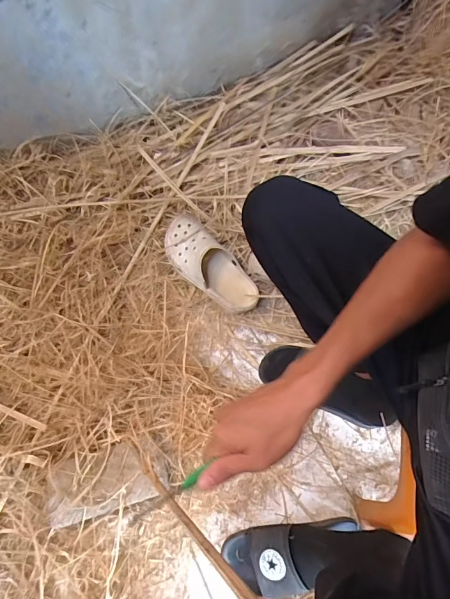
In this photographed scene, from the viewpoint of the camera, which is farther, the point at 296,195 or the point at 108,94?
the point at 108,94

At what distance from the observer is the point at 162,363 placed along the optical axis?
740 millimetres

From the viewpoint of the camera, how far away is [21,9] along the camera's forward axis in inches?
27.44

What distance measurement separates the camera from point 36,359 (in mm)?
794

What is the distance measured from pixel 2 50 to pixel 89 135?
24.7cm

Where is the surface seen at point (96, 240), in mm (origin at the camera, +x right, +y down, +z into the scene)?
(-286, -131, 810)

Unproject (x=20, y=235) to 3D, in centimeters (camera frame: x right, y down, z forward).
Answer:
(-47.8, -14.8, 85.1)

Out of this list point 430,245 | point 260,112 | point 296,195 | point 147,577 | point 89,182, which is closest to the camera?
point 430,245

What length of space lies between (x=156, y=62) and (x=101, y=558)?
1093mm

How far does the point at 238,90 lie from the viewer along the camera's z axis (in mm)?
1012

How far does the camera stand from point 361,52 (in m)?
1.082

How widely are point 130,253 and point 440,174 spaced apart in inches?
30.63

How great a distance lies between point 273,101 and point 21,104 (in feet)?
2.091

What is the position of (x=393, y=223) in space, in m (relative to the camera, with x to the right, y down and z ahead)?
(0.401, -0.182, 0.870)

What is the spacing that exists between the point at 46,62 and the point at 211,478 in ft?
2.960

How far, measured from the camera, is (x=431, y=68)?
1007mm

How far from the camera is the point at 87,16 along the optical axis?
2.485 feet

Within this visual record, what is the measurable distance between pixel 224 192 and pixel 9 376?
2.091 feet

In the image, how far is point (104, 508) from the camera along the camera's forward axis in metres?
0.651

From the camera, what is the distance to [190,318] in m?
0.819

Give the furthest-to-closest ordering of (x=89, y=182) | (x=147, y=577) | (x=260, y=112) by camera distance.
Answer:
1. (x=260, y=112)
2. (x=89, y=182)
3. (x=147, y=577)

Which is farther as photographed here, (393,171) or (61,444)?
(393,171)

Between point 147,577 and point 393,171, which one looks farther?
point 393,171
